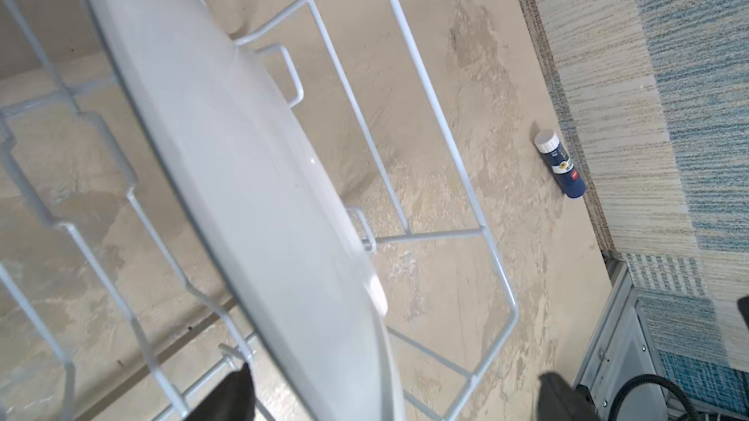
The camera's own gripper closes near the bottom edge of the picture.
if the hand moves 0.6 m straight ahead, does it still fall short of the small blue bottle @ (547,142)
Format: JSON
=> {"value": false}
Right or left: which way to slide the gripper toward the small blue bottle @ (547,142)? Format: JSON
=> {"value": "right"}
